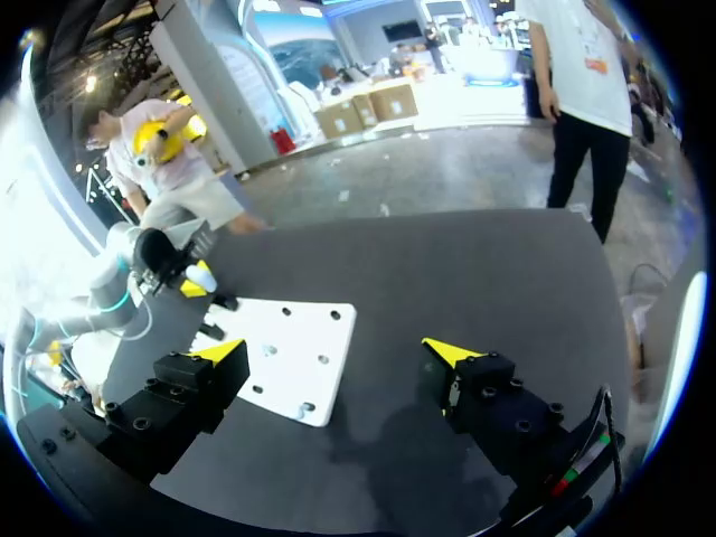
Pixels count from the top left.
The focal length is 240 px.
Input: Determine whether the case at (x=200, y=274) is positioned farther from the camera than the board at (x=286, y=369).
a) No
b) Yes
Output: b
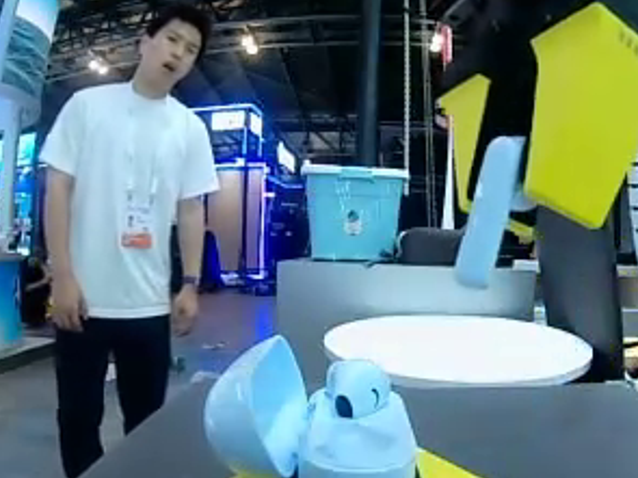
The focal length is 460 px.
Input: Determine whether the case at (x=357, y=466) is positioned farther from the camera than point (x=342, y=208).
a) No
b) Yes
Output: a
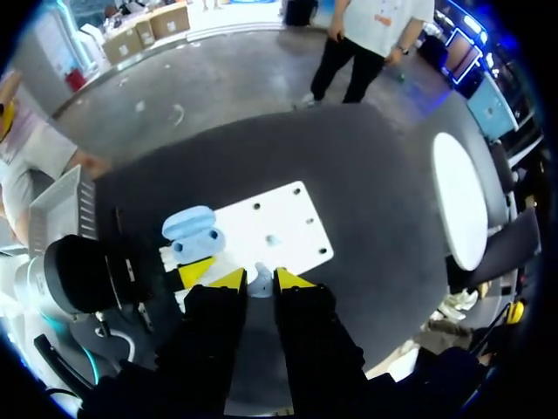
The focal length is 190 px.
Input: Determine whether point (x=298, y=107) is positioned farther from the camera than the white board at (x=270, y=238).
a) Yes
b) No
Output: a
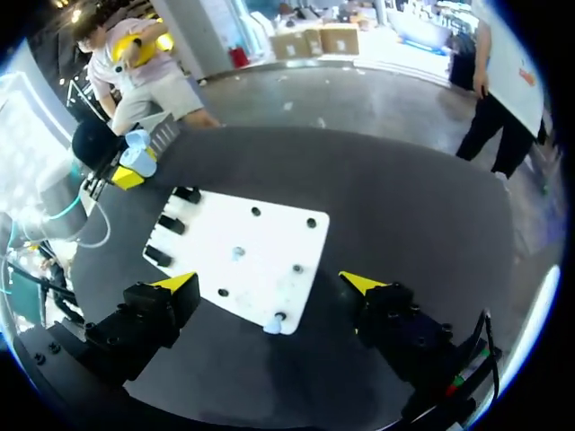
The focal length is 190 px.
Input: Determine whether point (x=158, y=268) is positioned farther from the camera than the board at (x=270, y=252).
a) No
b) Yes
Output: b
